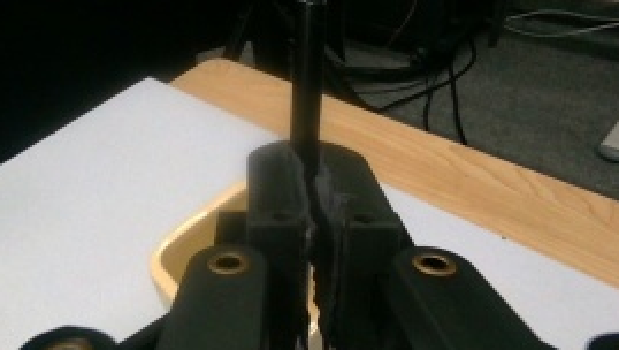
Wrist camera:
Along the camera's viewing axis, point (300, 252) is 8.1 centimeters out.
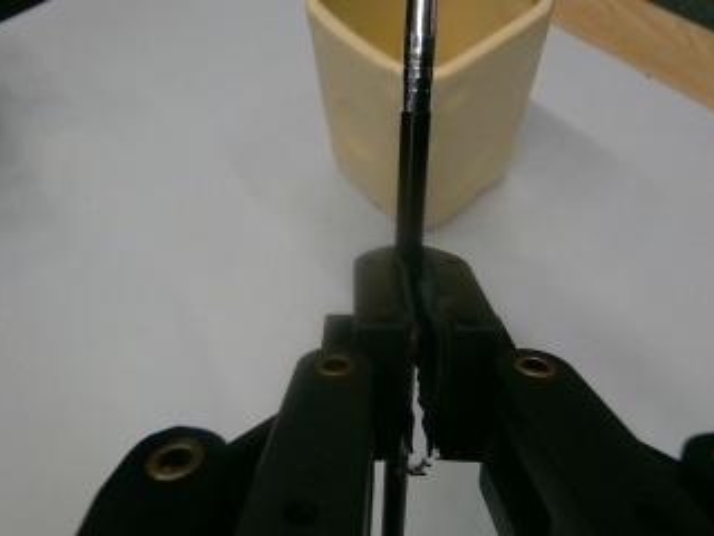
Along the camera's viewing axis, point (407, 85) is 9.4 centimeters out.
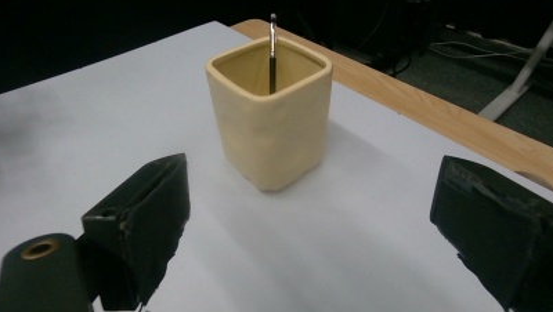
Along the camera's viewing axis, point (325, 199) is 28.0 centimeters out.
